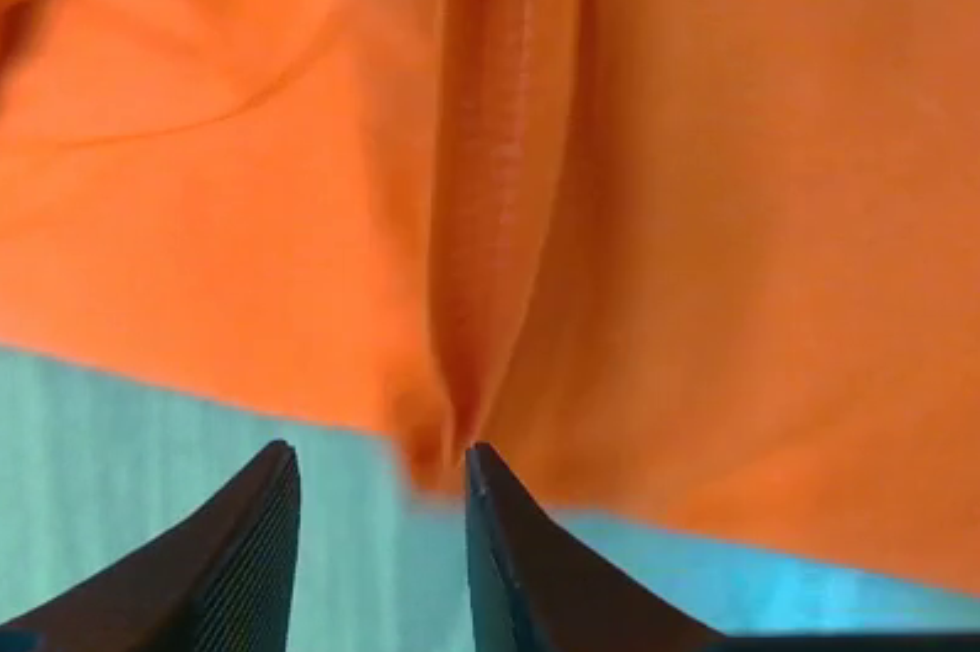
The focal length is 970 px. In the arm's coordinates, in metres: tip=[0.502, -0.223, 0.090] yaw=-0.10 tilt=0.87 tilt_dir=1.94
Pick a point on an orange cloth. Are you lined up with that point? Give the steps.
Orange cloth: at (693, 124)
Spot straight below the gripper: (494, 400)
Error right in the image ~ 0.034 m
Error up in the image ~ 0.053 m
Image right, in the arm's axes = (cos(yaw), sin(yaw)) = (cos(-0.10), sin(-0.10)) = (0.995, -0.100)
Image up, in the arm's axes = (-sin(yaw), cos(yaw)) = (0.100, 0.995)
Move = error right * image right + error up * image up = 0.034 * (0.995, -0.100) + 0.053 * (0.100, 0.995) = (0.039, 0.049) m
Target = tip + move = (0.502, -0.223) + (0.039, 0.049) = (0.541, -0.174) m
Length of the move = sqrt(0.039**2 + 0.049**2) = 0.063 m
Lined up (within 0.02 m)? 0.063 >= 0.02, so no
